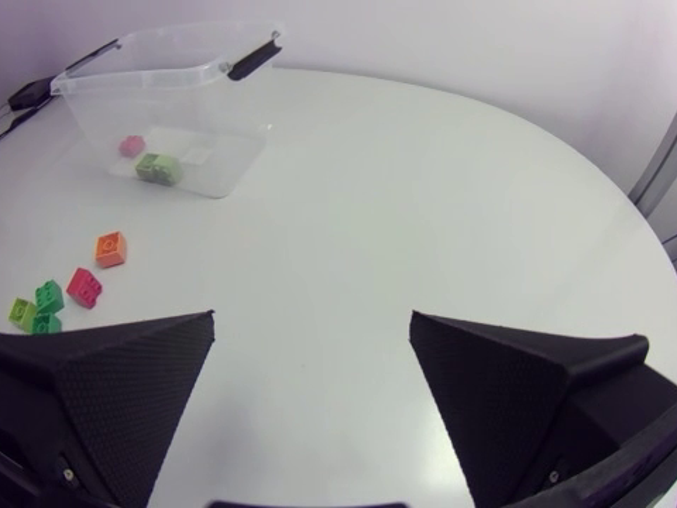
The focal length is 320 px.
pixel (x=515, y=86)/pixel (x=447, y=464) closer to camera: Pixel (x=447, y=464).
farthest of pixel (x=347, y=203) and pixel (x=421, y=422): Pixel (x=347, y=203).
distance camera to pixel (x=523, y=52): 50.0 cm.
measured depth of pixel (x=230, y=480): 19.5 cm.
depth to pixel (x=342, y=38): 57.2 cm.
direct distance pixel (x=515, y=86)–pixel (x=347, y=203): 53.5 cm.
